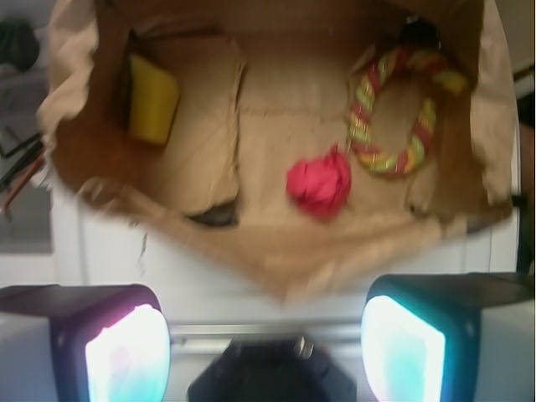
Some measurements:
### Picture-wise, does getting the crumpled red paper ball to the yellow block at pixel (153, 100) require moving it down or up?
up

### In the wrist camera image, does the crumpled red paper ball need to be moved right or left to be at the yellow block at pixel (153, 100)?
left

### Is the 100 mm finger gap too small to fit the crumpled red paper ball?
no

